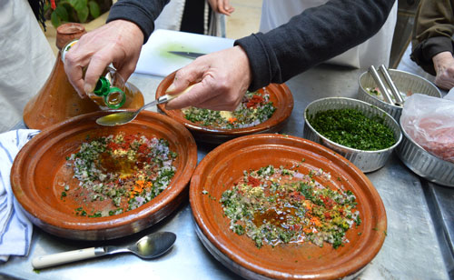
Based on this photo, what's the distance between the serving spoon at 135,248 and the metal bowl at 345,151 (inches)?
14.1 in
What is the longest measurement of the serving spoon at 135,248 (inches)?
7.8 in
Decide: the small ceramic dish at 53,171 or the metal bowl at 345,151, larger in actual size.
The small ceramic dish
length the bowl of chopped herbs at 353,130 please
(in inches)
6.9 in
